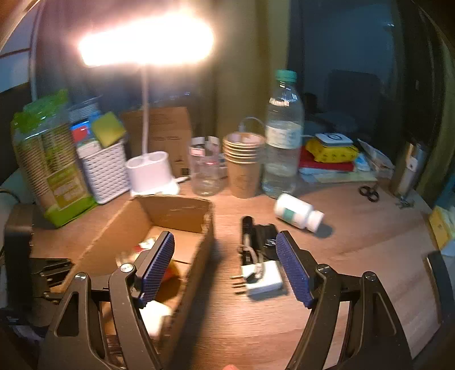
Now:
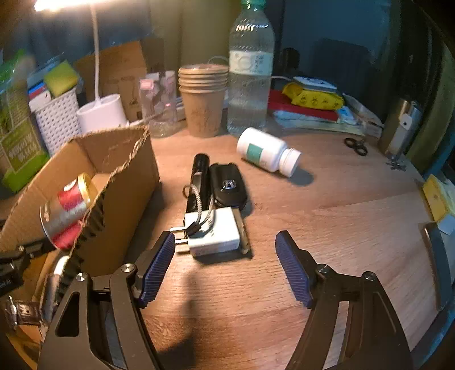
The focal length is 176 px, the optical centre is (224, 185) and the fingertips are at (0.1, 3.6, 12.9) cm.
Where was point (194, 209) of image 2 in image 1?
[249, 262]
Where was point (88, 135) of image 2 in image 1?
[149, 196]
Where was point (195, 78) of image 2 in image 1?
[240, 151]
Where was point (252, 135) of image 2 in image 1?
[286, 201]
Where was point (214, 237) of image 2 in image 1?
[264, 281]
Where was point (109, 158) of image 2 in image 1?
[169, 217]
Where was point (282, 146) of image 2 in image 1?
[310, 209]
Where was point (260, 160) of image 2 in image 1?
[293, 221]
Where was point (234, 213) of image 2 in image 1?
[277, 264]
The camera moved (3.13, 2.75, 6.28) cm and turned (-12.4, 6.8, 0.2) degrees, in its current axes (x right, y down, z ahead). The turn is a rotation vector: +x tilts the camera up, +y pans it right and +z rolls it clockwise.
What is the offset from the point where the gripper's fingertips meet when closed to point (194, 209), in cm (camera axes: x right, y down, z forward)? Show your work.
Same point in image 1: (249, 262)
Lens distortion: too large to triangulate
Depth by eye ≈ 15.4 cm
Right of the camera = (x − centre x) × depth / focal length = (194 − 224) × 15.4 / 176 = -2.6 cm
Down from the camera = (y − centre y) × depth / focal length = (209 − 185) × 15.4 / 176 = 2.1 cm
From the fingertips = (right, down, depth) − fingertips = (-2.6, 2.1, 15.4) − (0.1, 3.6, 12.9) = (-2.7, -1.5, 2.5) cm
Would closing now pinch that exact spot? no
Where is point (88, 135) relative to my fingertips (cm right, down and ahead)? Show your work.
Same point in image 1: (149, 196)
Lens distortion: too large to triangulate
Depth by eye ≈ 16.0 cm
Right of the camera ≈ -16.7 cm
Down from the camera ≈ -6.2 cm
From the fingertips = (right, down, depth) − fingertips = (-16.7, -6.2, 16.0) − (0.1, 3.6, 12.9) = (-16.8, -9.8, 3.1) cm
Would closing now pinch that exact spot? no
